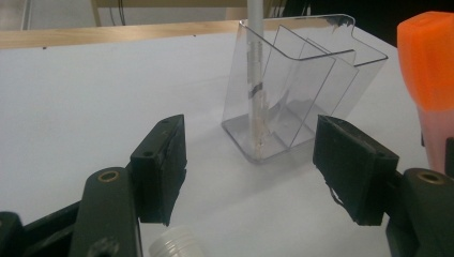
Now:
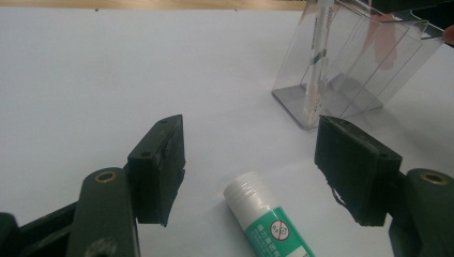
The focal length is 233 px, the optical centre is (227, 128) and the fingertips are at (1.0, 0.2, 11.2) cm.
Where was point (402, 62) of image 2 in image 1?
[342, 89]
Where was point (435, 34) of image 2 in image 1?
[368, 61]
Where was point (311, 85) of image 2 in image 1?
[252, 118]
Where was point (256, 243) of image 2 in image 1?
out of view
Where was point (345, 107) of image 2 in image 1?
[295, 132]
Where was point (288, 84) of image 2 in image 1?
[237, 113]
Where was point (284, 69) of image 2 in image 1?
[229, 100]
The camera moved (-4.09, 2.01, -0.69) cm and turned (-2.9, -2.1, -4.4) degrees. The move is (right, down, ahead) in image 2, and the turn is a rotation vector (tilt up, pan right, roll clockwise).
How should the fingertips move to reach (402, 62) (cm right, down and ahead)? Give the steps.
Same point in image 1: (342, 89)
Lens distortion: small
Without the rotation = (342, 89) rotated by (2.9, 2.1, 4.4) degrees = (357, 85)
Parallax in x = 357 − 402 = -45 px
Pixels from centre = 357 − 227 = 130 px
Depth = (focal length × move right − pixels from centre × move ahead) / parallax = (233 × (-4.09) − 130 × (-0.69)) / (-45) = (-952.97 − (-89.7)) / (-45) = -863.27 / (-45) = 19.2 cm
Right of the camera ≈ 14.6 cm
Down from the camera ≈ -5.5 cm
From the fingertips = (right, down, depth) − fingertips = (14.6, -5.5, 19.2) − (1.0, 0.2, 11.2) = (13.6, -5.7, 8.0) cm
Between the fingers? no
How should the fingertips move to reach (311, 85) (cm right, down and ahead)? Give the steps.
Same point in image 1: (252, 118)
Lens distortion: small
Without the rotation = (252, 118) rotated by (2.9, 2.1, 4.4) degrees = (262, 108)
Parallax in x = 262 − 311 = -49 px
Pixels from centre = 262 − 227 = 35 px
Depth = (focal length × move right − pixels from centre × move ahead) / parallax = (233 × (-4.09) − 35 × (-0.69)) / (-49) = (-952.97 − (-24.15)) / (-49) = -928.82 / (-49) = 19.0 cm
Right of the camera = (x − centre x) × depth / focal length = (311 − 227) × 19.0 / 233 = 6.8 cm
Down from the camera = (y − centre y) × depth / focal length = (85 − 128) × 19.0 / 233 = -3.5 cm
From the fingertips = (right, down, depth) − fingertips = (6.8, -3.5, 19.0) − (1.0, 0.2, 11.2) = (5.8, -3.7, 7.8) cm
Between the fingers? no
